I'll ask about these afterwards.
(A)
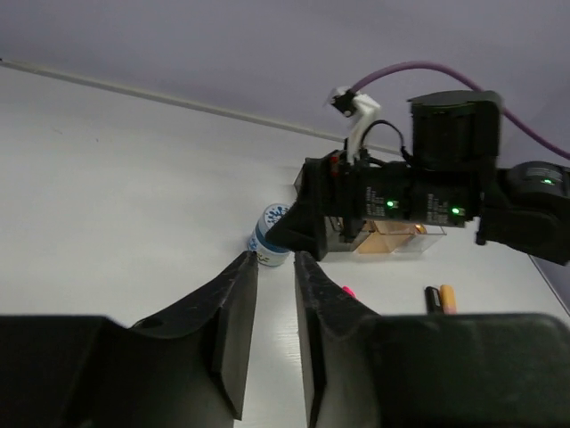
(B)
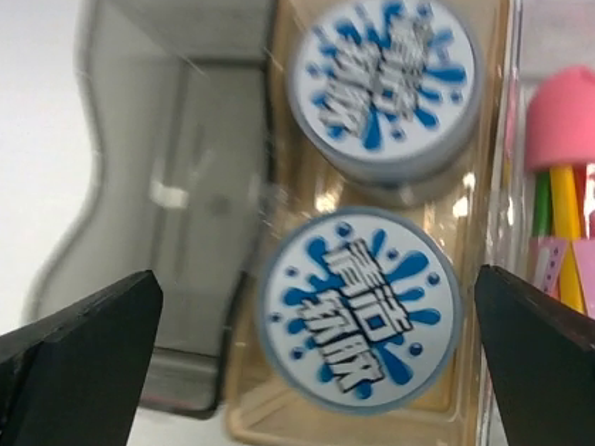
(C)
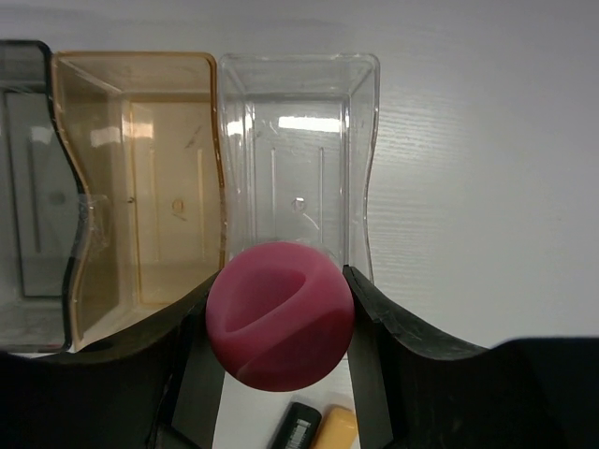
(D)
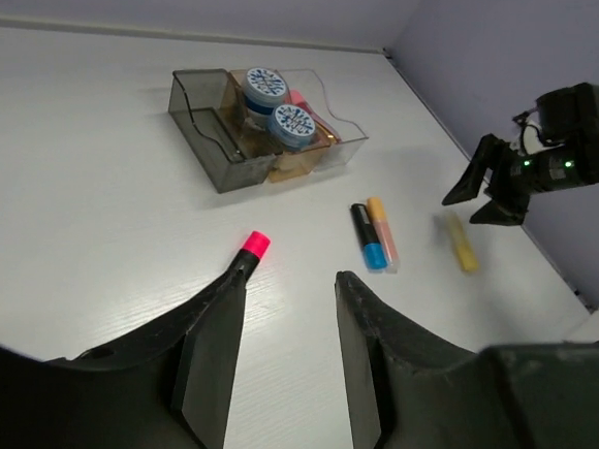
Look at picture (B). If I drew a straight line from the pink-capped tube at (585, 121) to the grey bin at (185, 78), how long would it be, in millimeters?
186 millimetres.

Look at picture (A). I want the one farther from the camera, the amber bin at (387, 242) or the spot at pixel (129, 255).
The amber bin at (387, 242).

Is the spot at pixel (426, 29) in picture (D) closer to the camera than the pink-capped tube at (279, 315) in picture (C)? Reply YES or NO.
NO.

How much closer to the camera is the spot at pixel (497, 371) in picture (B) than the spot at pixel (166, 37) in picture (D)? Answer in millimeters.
542 millimetres.

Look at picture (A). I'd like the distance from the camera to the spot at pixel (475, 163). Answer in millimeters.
282 millimetres.

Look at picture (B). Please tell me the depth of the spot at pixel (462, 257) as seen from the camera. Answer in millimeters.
194 millimetres.

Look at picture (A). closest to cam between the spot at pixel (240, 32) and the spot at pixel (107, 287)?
The spot at pixel (107, 287).

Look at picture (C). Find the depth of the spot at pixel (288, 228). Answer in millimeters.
256 millimetres.

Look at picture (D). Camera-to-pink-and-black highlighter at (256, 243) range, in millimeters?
474 millimetres.

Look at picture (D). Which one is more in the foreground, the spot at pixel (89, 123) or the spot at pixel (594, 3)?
The spot at pixel (89, 123).

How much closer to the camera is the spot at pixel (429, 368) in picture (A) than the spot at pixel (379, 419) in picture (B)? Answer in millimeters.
152 millimetres.

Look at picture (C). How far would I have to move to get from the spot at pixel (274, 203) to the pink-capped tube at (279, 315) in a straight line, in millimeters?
160 millimetres.

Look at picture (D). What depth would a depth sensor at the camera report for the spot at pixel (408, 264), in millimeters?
582 millimetres.

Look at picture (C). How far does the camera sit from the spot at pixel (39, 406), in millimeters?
43 millimetres.

